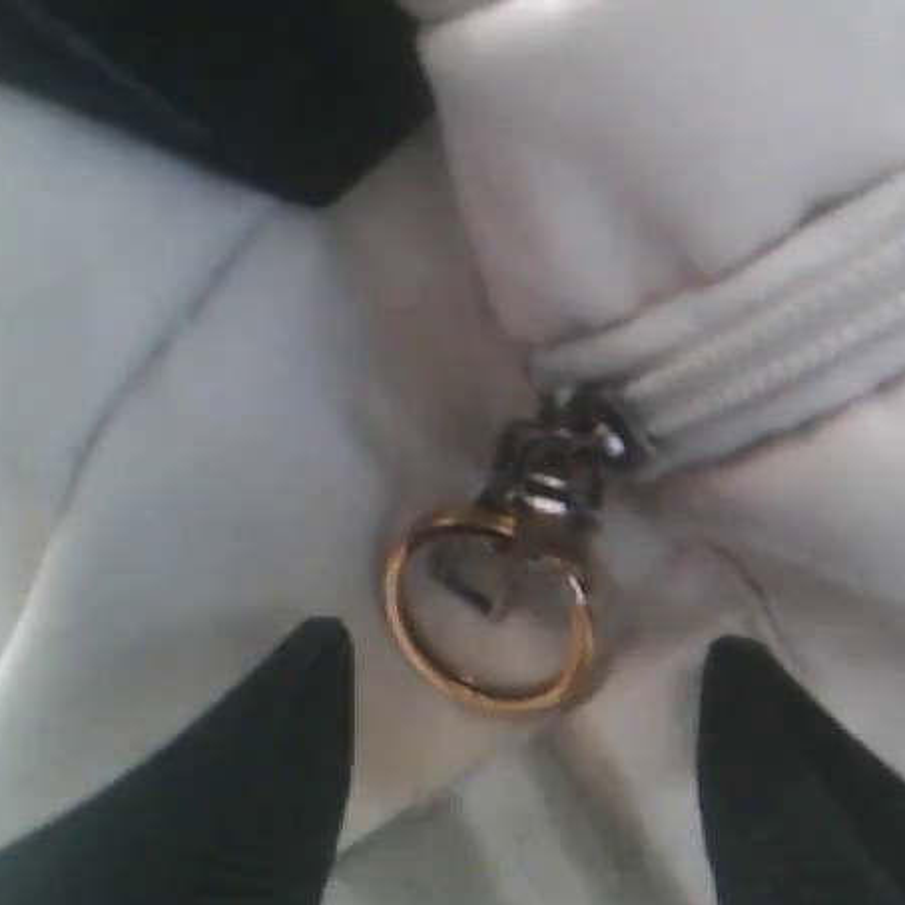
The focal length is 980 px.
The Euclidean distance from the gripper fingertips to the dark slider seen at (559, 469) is 1.3 inches.
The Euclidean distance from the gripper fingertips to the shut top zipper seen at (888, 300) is 2.5 inches.
